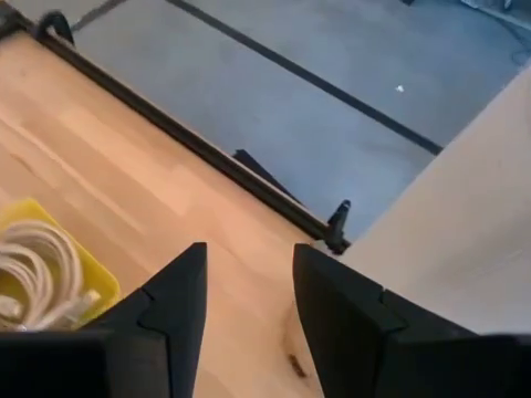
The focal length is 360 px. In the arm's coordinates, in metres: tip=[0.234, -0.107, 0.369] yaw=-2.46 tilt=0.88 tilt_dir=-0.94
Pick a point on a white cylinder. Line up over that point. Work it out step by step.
White cylinder: at (468, 247)
Going straight down, the gripper lands at: (207, 364)
Error right in the picture ≈ 0.098 m
Error up in the picture ≈ 0.019 m
Picture right, in the arm's axes = (cos(yaw), sin(yaw)) = (cos(-2.46), sin(-2.46)) = (-0.777, -0.630)
Picture up, in the arm's axes = (-sin(yaw), cos(yaw)) = (0.630, -0.777)
Move = error right * picture right + error up * picture up = 0.098 * (-0.777, -0.630) + 0.019 * (0.630, -0.777) = (-0.064, -0.077) m
Goal = tip + move = (0.234, -0.107) + (-0.064, -0.077) = (0.170, -0.184) m
Distance to move = sqrt((-0.064)^2 + (-0.077)^2) = 0.100 m
Lined up before moving (within 0.02 m)? 0.100 >= 0.02, so no
